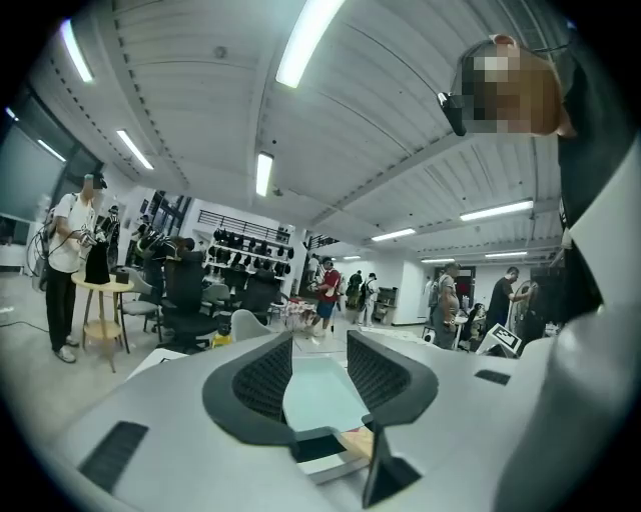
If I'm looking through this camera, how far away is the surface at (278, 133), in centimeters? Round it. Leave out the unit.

164

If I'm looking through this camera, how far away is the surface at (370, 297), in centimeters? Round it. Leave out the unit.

407

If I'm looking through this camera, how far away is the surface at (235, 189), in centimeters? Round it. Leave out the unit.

318

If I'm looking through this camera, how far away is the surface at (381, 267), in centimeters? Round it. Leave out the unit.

529

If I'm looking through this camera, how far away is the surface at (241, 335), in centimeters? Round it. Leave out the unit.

92

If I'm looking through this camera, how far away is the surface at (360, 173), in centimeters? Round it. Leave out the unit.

220

